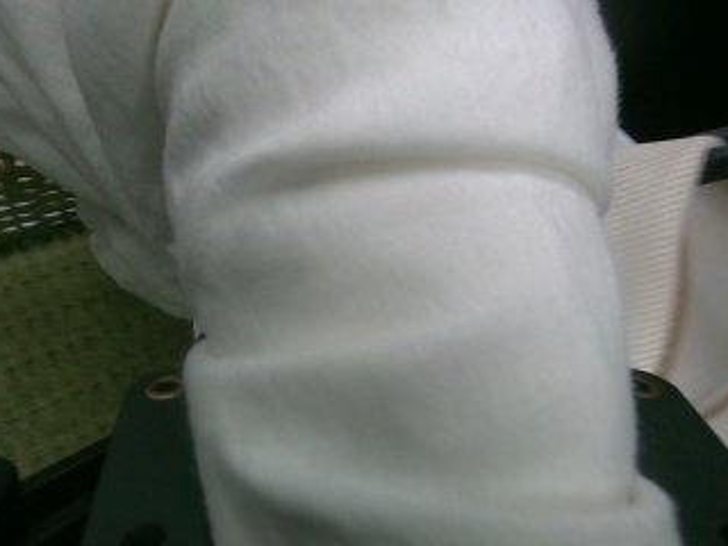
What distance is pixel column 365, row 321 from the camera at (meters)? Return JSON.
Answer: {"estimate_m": 0.064}
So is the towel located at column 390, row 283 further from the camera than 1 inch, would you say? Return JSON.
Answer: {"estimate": true}
